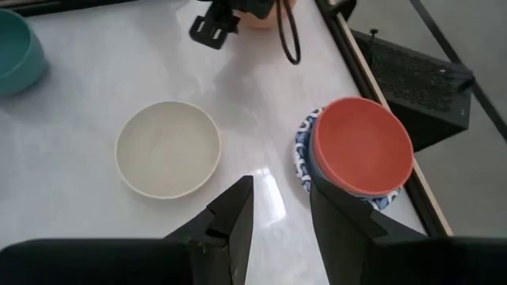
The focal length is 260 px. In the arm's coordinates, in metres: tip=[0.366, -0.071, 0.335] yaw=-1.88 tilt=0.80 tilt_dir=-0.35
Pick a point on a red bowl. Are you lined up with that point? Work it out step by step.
Red bowl: pixel (363, 143)
Going straight down, the gripper lands at: (253, 243)
Error right in the image ≈ 0.177 m
Error up in the image ≈ 0.151 m
Image right, in the arm's axes = (cos(yaw), sin(yaw)) = (cos(-1.88), sin(-1.88)) = (-0.304, -0.953)
Image up, in the arm's axes = (-sin(yaw), cos(yaw)) = (0.953, -0.304)
Move = error right × image right + error up × image up = 0.177 × (-0.304, -0.953) + 0.151 × (0.953, -0.304) = (0.090, -0.215) m
Target = tip + move = (0.366, -0.071) + (0.090, -0.215) = (0.456, -0.286) m
Length of the move = √(0.090² + (-0.215)²) = 0.233 m
Lined up (within 0.02 m)? 0.233 ≥ 0.02, so no
